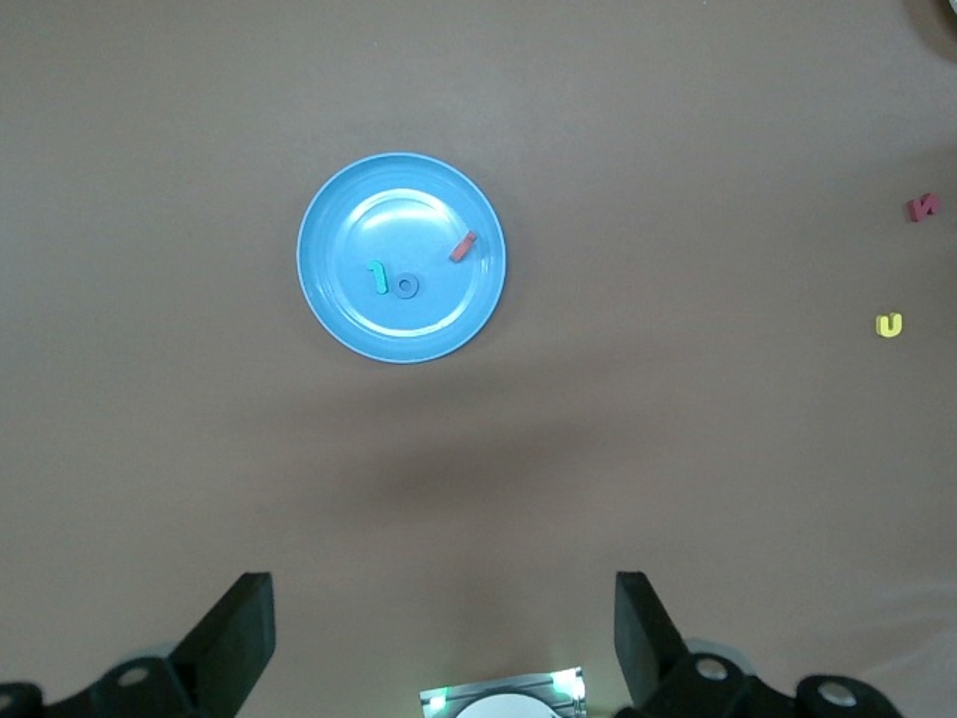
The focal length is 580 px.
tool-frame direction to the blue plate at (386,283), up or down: up
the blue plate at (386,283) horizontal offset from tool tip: left by 8.5 centimeters
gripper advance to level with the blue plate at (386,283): 41.5 centimeters
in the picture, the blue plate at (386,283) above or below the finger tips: above
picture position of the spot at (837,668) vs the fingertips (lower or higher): lower
